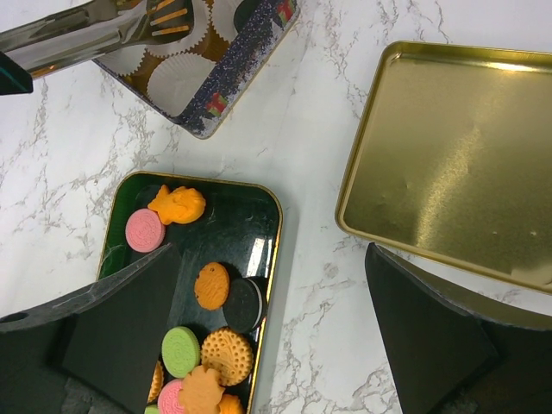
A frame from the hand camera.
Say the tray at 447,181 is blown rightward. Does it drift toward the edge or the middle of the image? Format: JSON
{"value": "the edge"}
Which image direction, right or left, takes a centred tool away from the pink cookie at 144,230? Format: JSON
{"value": "right"}
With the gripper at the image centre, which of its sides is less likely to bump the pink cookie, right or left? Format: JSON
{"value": "right"}
